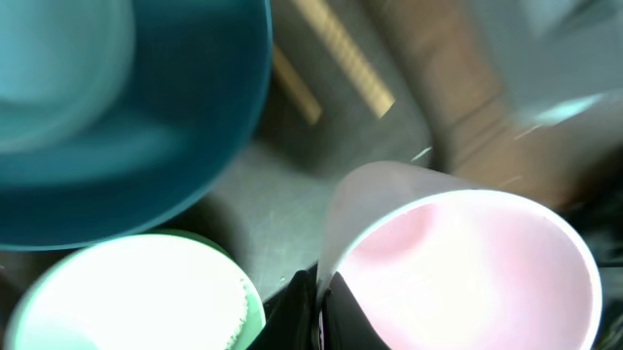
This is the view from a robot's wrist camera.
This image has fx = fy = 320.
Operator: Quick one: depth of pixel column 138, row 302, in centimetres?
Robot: 19.6 centimetres.
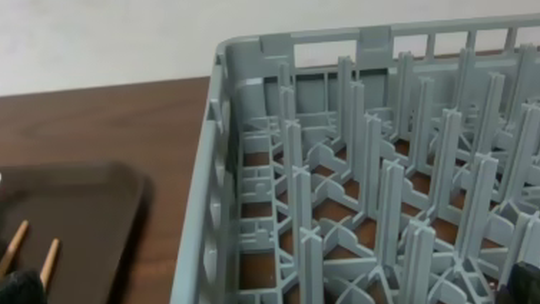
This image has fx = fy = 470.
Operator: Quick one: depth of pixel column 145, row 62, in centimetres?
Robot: 59.2 centimetres.
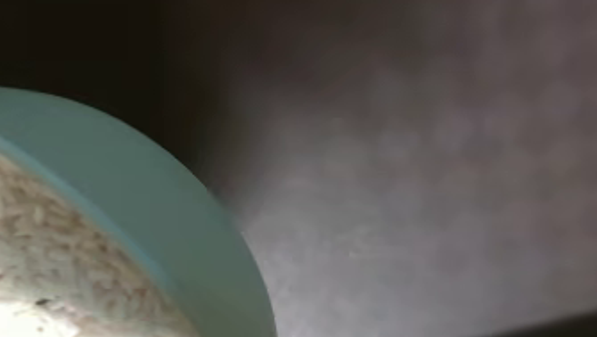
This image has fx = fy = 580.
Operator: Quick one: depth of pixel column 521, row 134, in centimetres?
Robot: 18.7 centimetres.
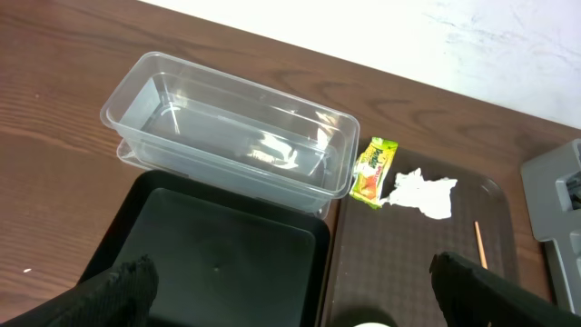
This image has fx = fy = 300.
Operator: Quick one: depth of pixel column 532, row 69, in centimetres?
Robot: 56.9 centimetres.
